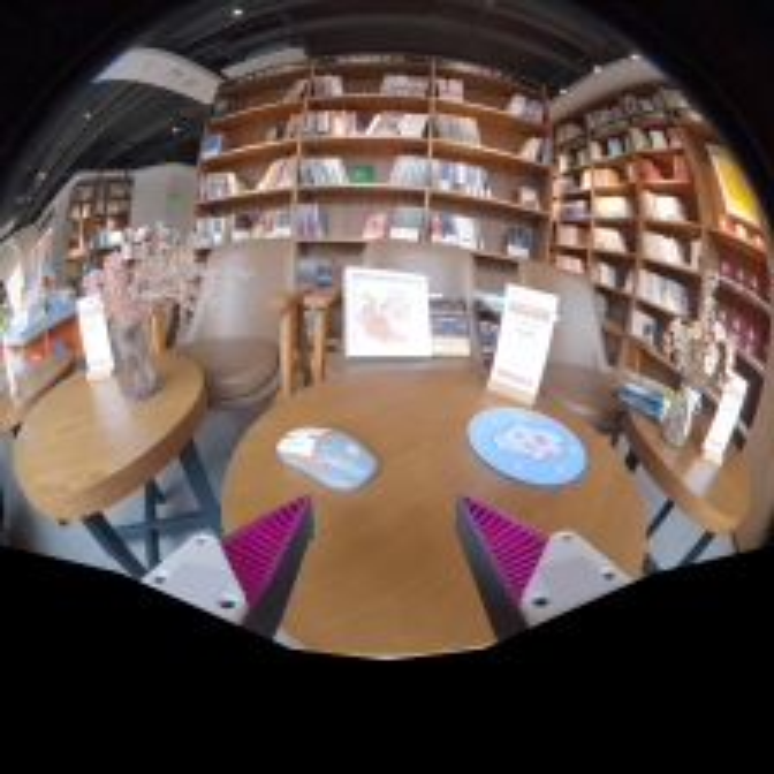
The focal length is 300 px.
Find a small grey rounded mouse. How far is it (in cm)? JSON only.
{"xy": [336, 461], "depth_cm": 33.5}
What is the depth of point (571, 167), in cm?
224.6
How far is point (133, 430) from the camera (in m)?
0.351
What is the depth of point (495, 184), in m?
1.780
